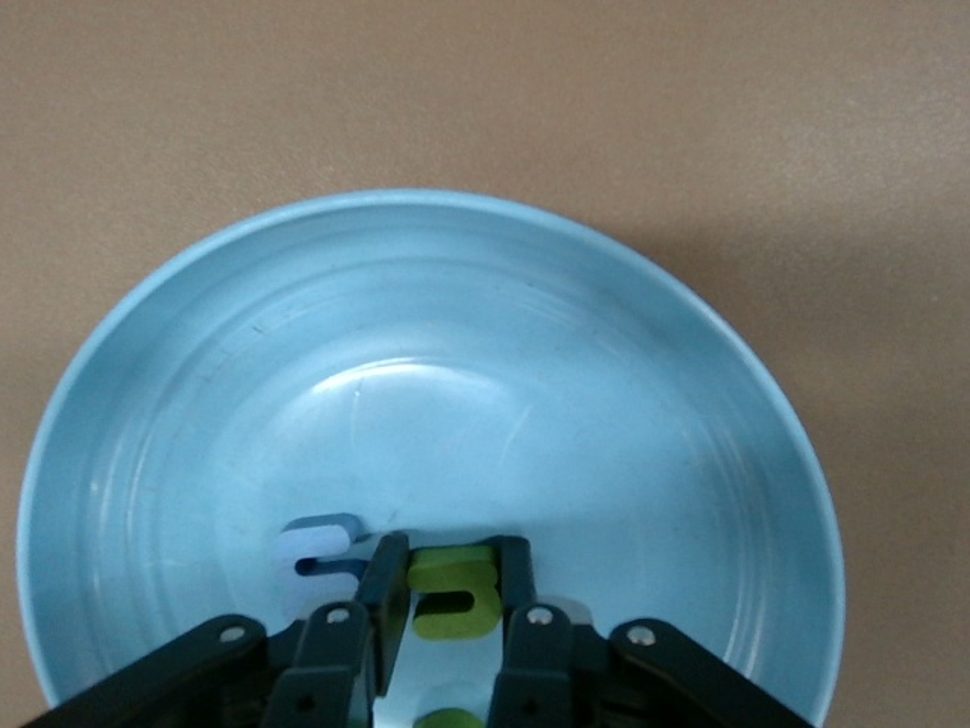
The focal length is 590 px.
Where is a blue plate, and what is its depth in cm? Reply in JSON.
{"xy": [449, 367], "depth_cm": 15.3}
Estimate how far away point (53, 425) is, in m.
0.139
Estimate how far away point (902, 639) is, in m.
0.160
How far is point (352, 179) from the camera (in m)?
0.151
